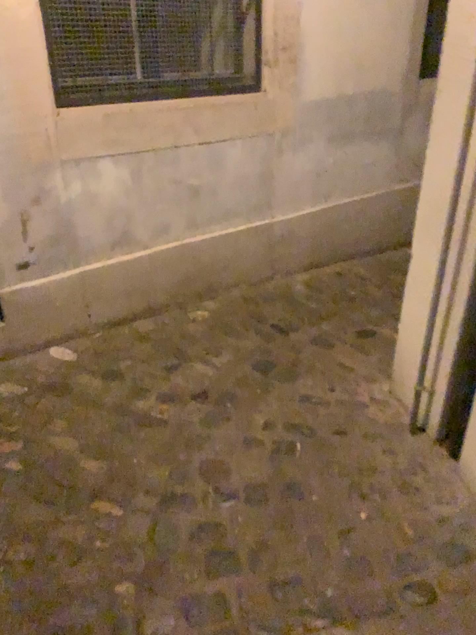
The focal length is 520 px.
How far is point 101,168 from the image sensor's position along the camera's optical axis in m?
2.10

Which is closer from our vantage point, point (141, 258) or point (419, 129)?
point (141, 258)

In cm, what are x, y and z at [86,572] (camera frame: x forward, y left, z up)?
(135, 39, -68)

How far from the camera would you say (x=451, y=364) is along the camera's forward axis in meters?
1.59

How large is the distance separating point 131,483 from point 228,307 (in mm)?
1181

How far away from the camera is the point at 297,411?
6.20ft

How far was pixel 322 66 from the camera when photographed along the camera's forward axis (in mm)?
2664

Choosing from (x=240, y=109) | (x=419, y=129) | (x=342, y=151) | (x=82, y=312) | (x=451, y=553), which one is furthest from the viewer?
(x=419, y=129)

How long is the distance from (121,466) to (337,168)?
2104 mm

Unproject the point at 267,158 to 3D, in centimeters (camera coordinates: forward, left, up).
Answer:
(266, -16, 78)

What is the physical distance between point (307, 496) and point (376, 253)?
2313mm

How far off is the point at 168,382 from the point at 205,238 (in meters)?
0.82

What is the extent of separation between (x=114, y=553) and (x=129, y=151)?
1522 mm

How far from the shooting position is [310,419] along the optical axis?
6.07 feet

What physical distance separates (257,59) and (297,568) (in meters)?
2.26

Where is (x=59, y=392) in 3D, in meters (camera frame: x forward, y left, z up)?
(1.97, 0.67, -0.31)

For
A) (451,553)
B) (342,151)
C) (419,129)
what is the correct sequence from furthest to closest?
(419,129)
(342,151)
(451,553)

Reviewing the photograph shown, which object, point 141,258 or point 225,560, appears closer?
point 225,560

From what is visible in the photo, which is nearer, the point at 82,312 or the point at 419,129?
the point at 82,312

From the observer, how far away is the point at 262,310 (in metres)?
2.61

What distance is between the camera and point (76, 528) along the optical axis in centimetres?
146

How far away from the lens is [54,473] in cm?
163

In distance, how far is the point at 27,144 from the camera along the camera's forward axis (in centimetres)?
189
